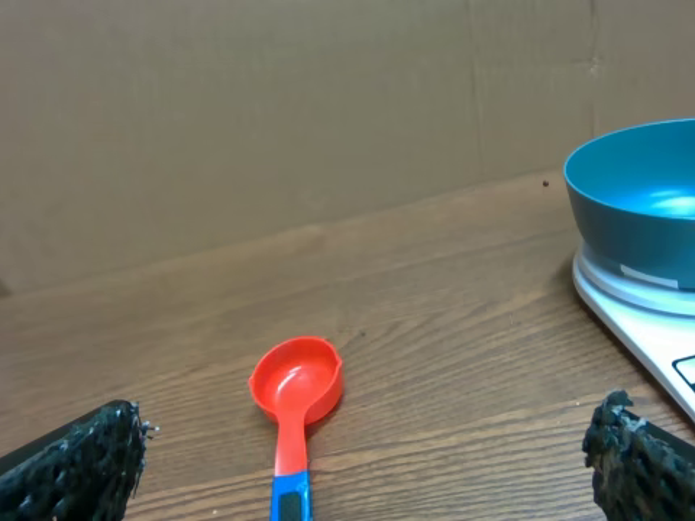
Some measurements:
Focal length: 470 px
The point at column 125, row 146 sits 57.4 centimetres from the camera.
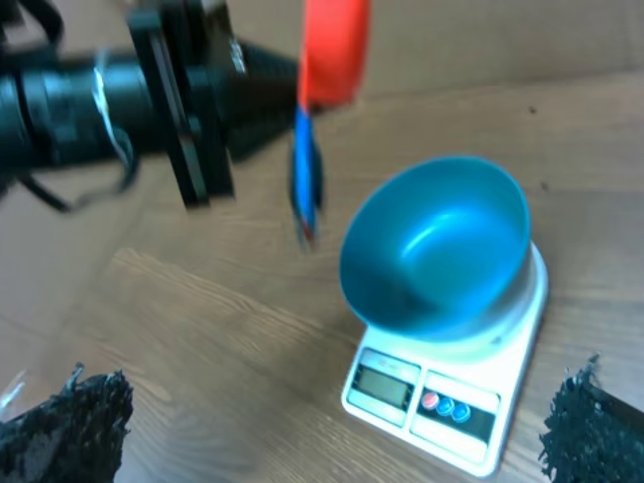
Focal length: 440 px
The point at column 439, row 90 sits 61.6 centimetres from the camera.
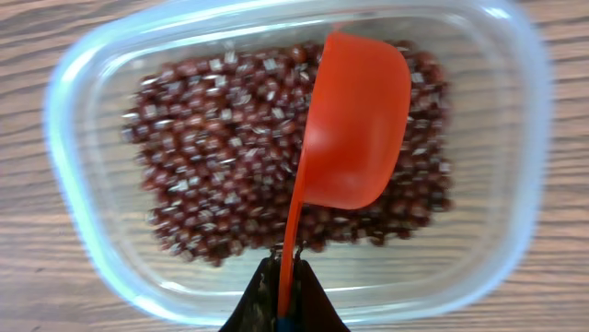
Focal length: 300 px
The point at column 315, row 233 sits 14.1 centimetres from the camera.
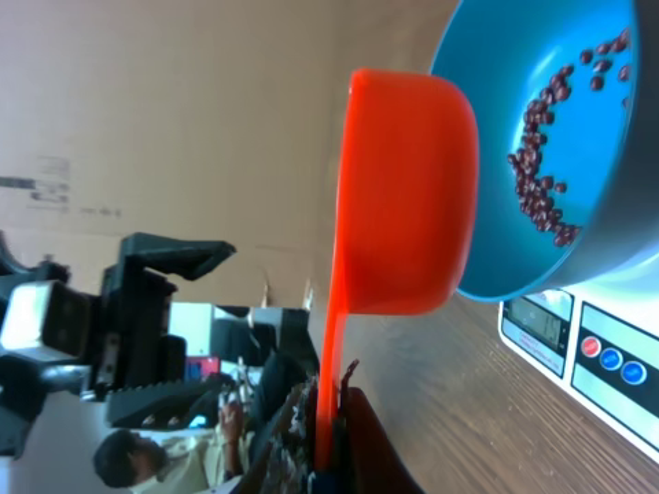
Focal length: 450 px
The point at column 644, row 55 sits 13.4 centimetres from the camera.
